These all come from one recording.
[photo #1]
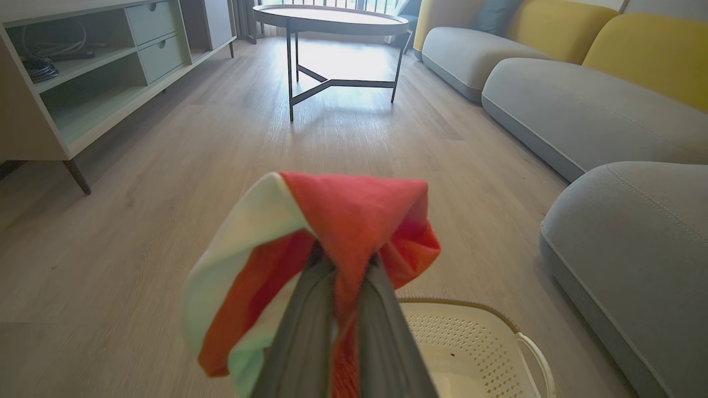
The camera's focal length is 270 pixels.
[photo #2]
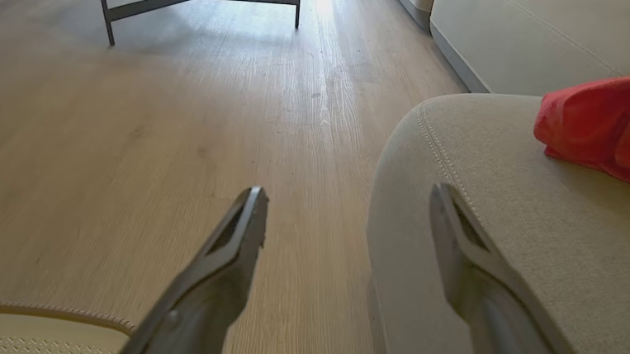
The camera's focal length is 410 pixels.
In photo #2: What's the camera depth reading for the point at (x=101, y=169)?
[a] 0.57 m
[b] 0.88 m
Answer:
[b]
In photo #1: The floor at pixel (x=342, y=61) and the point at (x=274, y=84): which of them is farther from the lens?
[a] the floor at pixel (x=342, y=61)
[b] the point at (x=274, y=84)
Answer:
[a]
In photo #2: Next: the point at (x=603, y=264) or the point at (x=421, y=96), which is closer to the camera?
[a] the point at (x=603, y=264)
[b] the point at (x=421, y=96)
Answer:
[a]
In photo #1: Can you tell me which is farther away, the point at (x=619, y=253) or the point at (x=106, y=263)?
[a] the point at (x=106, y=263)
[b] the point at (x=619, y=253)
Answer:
[a]
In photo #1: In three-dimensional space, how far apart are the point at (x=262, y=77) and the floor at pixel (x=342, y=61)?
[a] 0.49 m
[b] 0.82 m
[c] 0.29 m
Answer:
[b]
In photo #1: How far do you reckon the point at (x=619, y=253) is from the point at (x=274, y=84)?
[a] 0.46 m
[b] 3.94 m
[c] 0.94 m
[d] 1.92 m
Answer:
[d]
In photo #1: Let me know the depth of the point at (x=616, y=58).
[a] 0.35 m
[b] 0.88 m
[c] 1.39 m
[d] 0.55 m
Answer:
[c]
